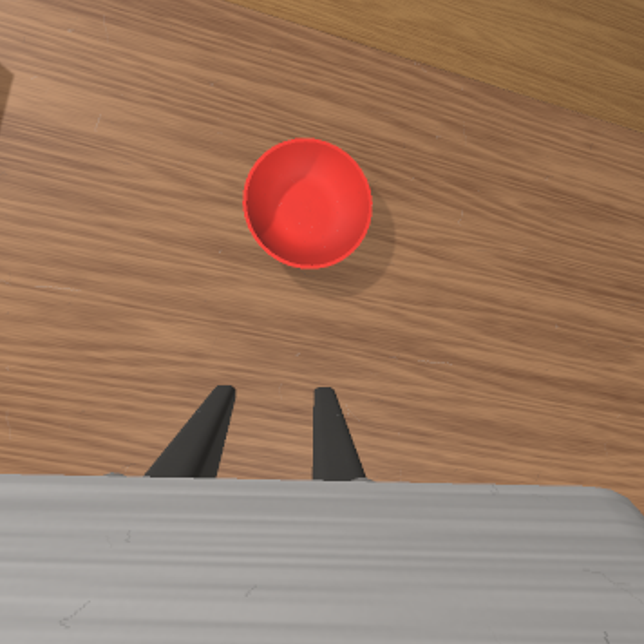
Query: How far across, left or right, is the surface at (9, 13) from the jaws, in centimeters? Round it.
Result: 24cm to the left, more or less.
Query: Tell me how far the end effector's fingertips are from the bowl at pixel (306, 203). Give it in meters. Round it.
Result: Around 0.33m to the bowl at pixel (306, 203).
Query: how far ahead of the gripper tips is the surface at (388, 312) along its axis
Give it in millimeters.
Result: Approx. 309mm.
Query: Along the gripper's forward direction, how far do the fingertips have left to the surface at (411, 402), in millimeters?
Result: The surface at (411, 402) is 283mm ahead.
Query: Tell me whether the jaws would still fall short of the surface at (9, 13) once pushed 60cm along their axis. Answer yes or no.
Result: no
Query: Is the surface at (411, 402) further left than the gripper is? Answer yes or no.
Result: no
